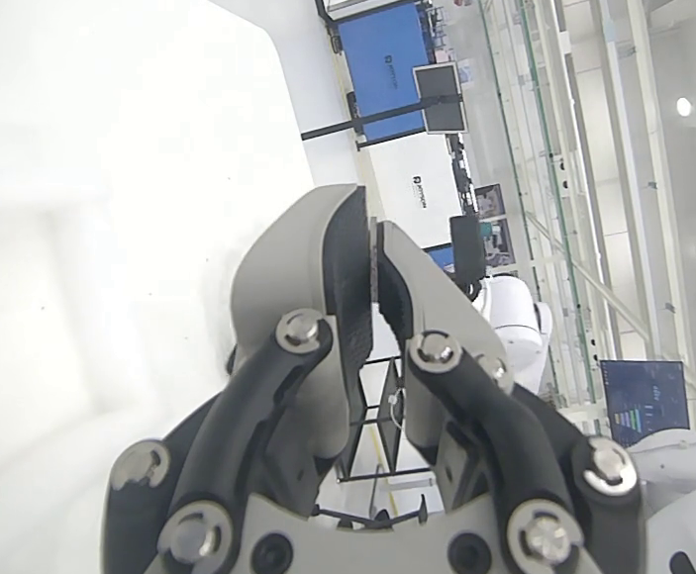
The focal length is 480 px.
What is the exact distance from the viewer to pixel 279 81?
2.612 feet

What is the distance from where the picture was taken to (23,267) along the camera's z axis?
0.257m

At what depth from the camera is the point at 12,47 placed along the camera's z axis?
27.6 centimetres

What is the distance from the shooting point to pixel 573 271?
5.578 meters

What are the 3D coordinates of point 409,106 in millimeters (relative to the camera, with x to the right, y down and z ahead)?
(342, -999, 2521)

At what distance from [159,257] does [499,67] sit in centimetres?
555.8

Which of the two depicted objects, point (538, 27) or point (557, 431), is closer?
point (557, 431)

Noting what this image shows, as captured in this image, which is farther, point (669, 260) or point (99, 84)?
point (669, 260)

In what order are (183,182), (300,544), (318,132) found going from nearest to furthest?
(300,544)
(183,182)
(318,132)

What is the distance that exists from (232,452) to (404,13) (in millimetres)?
4741

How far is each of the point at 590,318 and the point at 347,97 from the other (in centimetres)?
385.8

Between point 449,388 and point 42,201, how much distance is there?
288mm

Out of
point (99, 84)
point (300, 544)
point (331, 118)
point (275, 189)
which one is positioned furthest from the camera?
point (331, 118)

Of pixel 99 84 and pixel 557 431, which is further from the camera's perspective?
pixel 99 84

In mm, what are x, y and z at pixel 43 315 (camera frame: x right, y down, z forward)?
(-167, 16, 266)

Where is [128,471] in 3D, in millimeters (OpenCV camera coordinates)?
(-35, 29, 80)

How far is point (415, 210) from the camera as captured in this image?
4532 millimetres

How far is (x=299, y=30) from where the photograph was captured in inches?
140.43

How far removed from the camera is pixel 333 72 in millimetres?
4305

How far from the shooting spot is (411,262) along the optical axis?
119 mm

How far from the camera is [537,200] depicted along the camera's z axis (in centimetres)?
551.2

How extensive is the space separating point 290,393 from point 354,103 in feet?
15.406

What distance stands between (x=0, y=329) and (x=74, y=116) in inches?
6.43
